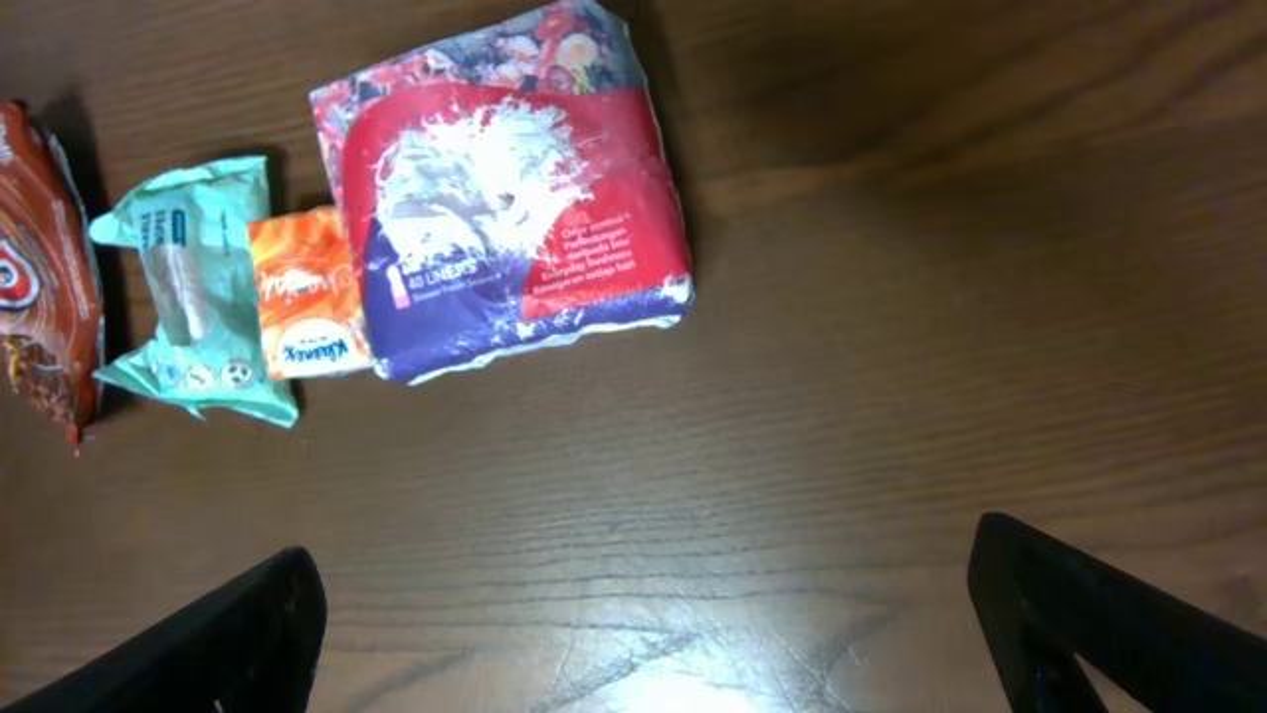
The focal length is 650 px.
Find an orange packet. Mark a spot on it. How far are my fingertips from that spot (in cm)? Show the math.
Where the fingertips would meet: at (626, 589), depth ≈ 9.5 cm
Orange packet: at (313, 343), depth ≈ 27.2 cm
Ahead = object depth - fingertip depth = 27.2 - 9.5 = 17.7 cm
Right of the fingertips ≈ -13.3 cm
Down from the fingertips ≈ -3.9 cm
Straight-line distance = √(ahead² + right² + down²) = √(17.7² + (-13.3)² + (-3.9)²) = 22.5 cm
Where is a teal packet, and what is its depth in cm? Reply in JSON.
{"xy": [183, 216], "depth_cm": 27.9}
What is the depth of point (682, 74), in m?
0.28
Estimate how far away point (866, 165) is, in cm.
27.0
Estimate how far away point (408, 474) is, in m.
0.30
